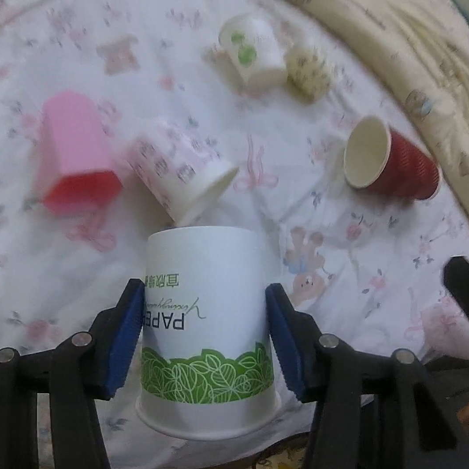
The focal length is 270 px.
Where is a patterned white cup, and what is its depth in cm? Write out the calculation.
Position in the image: (181, 177)
Opposite edges: (154, 196), (198, 143)
Size in pixels = sqrt((198 - 154)^2 + (196 - 143)^2) = 69 px
True size ≈ 5.1 cm
Distance = focal length * true size / size in pixels = 270 * 5.1 / 69 = 20.0 cm
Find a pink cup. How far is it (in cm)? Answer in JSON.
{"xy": [75, 157], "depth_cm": 17.2}
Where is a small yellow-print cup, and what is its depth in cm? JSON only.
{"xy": [309, 71], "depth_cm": 27.7}
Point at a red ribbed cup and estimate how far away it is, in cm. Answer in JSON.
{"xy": [390, 166], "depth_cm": 22.9}
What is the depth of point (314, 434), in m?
0.044
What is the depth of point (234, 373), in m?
0.085
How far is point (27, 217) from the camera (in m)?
0.203
